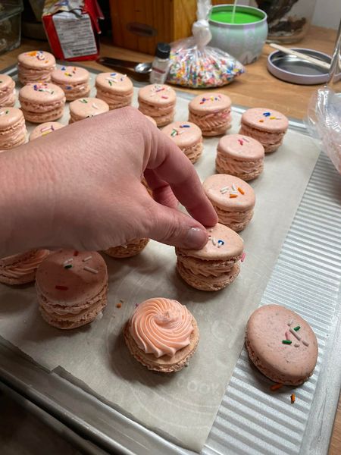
How wide must the gripper open to fit around the macaron with frosting located at (x=71, y=287)? Report lengths in cm. Leave out the unit. 4.8
How wide is the piped frosting swirl located at (x=161, y=326) where the fingers would close on it? Report lengths in cm. Leave out the unit. 3.7
Which one is deeper in the image, the metal lid located at (x=298, y=67) or the macaron with frosting located at (x=71, y=287)? metal lid
How wide is the macaron shell located at (x=277, y=351), for grasping purposes? Report lengths in cm. Leave out the unit. 4.1
how long is the thing, the metal lid located at (x=298, y=67)
Report lengths in cm. Leave out the unit. 6.7
